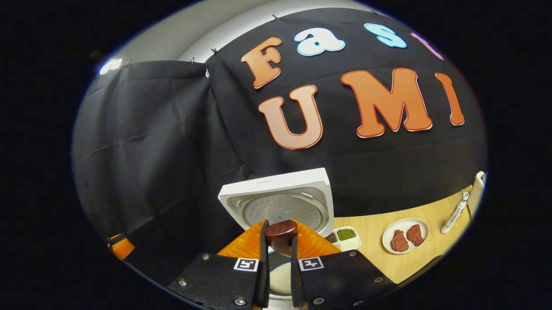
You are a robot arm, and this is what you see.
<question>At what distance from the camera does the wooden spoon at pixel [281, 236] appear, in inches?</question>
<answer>Roughly 3.9 inches.</answer>
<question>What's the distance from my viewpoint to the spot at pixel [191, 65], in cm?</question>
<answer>Looks like 75.8 centimetres.</answer>
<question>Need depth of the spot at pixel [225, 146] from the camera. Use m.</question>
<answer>It's about 0.934 metres away.</answer>
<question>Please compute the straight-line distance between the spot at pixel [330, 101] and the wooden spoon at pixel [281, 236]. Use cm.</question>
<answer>Looks like 62.6 centimetres.</answer>
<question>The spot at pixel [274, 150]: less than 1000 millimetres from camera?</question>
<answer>Yes.</answer>
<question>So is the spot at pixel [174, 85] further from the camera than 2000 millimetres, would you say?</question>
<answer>No.</answer>
